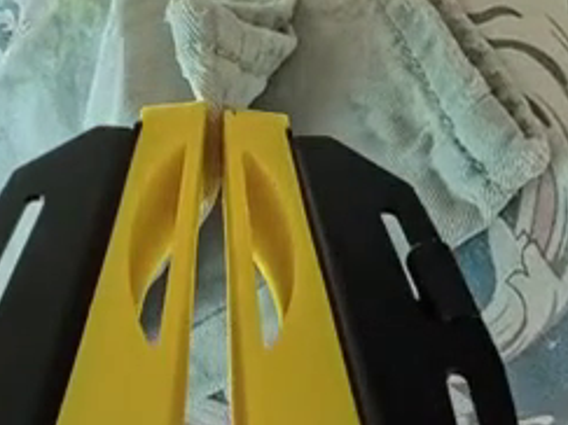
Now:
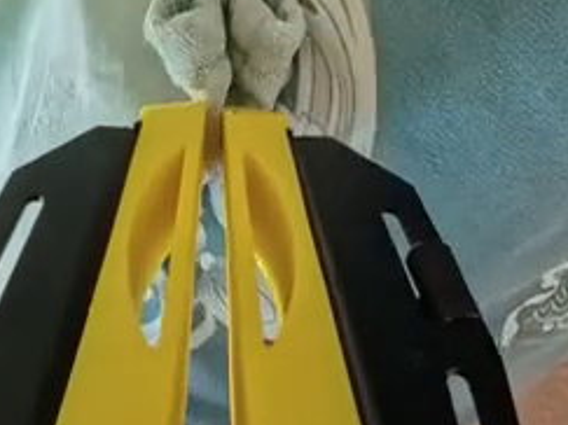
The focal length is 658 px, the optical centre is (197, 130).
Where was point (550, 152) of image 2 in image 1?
out of view
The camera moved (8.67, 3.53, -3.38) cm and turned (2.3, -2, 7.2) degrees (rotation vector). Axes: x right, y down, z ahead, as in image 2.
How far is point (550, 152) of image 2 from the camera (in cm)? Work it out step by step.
Match in image 1: out of view, so can't triangulate
Estimated depth: about 21.6 cm
